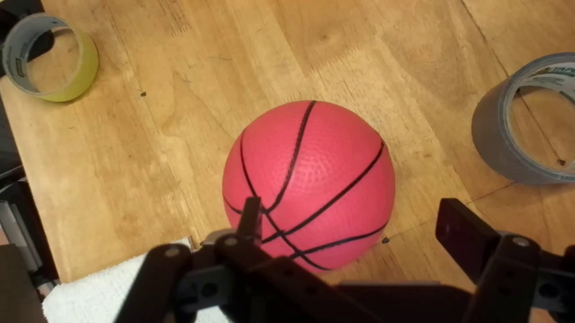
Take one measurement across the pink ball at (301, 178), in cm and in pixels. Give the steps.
Actual size: about 11.5 cm
Edges: (233, 143), (388, 223)
Size in pixels = sqrt((388 - 233)^2 + (223 - 143)^2) = 174 px
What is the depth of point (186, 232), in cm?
30.7
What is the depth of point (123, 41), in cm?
33.8
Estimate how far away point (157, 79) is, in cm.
32.7
